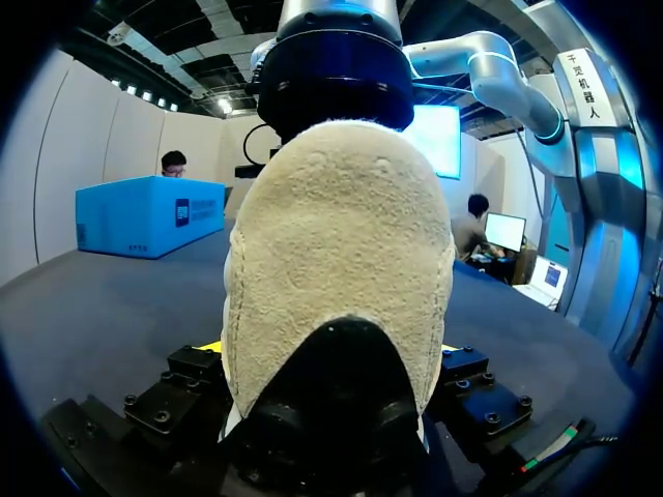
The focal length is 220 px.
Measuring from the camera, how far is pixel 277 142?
7.187 feet

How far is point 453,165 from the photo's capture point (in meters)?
1.428

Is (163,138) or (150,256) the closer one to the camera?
(150,256)

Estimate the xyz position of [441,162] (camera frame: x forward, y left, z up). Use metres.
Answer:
(1.484, -0.902, 0.737)

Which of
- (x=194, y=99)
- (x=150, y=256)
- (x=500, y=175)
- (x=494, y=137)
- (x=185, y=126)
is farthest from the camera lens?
(x=194, y=99)

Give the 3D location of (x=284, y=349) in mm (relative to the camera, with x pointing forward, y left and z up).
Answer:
(53, 12, -25)

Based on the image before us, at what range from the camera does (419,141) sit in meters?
1.552

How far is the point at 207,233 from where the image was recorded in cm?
50.9

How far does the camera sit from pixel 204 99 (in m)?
3.840

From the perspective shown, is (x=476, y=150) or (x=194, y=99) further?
(x=194, y=99)

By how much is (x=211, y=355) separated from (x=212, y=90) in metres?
6.228

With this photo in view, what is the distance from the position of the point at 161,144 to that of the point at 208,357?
2.641 m

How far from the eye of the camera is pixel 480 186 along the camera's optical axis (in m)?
2.054

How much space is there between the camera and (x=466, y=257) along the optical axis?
1728 mm

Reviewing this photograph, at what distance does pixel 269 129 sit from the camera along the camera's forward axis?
7.109 ft

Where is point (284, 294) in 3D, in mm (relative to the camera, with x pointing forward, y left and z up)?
(55, 12, -11)

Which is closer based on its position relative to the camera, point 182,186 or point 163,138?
point 182,186

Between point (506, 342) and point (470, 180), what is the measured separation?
99.04 inches

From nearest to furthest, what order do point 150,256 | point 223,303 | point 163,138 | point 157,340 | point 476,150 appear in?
point 157,340
point 223,303
point 150,256
point 163,138
point 476,150

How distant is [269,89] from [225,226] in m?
0.701

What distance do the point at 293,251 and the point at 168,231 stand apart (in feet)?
1.279

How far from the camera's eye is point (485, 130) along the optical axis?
3002 mm

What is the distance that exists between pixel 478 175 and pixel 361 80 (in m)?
2.748
